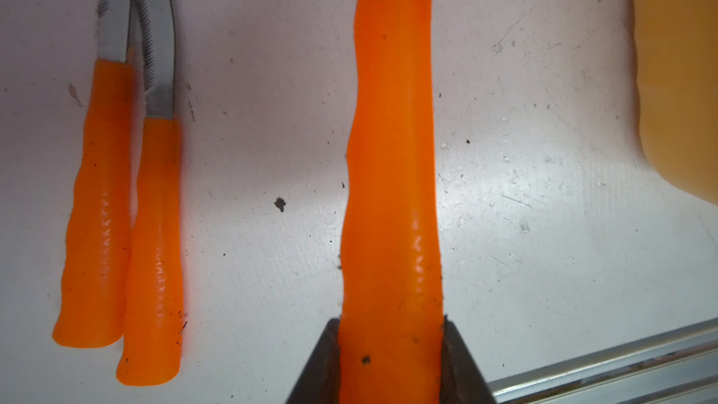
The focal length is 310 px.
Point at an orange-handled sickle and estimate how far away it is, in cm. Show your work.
Position in the image: (99, 226)
Endpoints: (85, 347), (124, 64)
Span in pixels = sqrt((124 - 85)^2 + (347 - 64)^2) = 286 px
Physical span: about 14.2 cm
Distance = focal length * physical span / span in pixels = 310 * 14.2 / 286 = 15.4 cm
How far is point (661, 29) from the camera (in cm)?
13.5
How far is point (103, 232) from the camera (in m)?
0.15
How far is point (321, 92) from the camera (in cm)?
16.1
